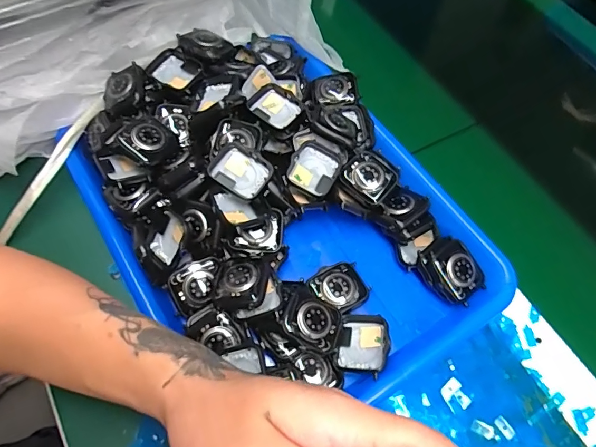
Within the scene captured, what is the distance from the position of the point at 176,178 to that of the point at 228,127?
0.188 feet

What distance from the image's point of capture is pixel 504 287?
31.4 centimetres

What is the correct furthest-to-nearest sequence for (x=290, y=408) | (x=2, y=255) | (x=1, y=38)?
1. (x=1, y=38)
2. (x=2, y=255)
3. (x=290, y=408)

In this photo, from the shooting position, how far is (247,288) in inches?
11.45

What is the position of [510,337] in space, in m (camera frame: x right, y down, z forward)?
(0.163, 0.087, 0.324)

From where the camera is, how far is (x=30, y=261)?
0.884ft

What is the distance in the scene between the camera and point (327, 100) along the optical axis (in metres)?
0.383

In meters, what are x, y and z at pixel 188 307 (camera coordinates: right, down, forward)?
(-0.080, 0.061, 0.308)

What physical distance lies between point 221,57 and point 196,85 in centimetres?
3.8

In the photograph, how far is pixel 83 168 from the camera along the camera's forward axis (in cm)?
35.7

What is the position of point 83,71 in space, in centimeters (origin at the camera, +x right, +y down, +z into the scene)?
(-17.9, -12.7, 35.1)

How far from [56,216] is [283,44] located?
0.866 feet

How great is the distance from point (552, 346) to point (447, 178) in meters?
0.242

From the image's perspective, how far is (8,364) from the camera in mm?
258

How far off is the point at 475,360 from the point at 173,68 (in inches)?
13.76

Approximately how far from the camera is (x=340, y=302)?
31.8 cm

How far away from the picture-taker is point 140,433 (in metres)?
0.282

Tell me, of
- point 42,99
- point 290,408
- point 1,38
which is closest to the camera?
point 290,408

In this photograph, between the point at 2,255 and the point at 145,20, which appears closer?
the point at 2,255

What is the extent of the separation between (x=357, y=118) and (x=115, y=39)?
0.707 ft

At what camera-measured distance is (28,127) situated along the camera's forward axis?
34.0 centimetres

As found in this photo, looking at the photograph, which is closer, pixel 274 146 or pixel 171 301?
pixel 171 301

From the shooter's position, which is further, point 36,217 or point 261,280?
point 36,217
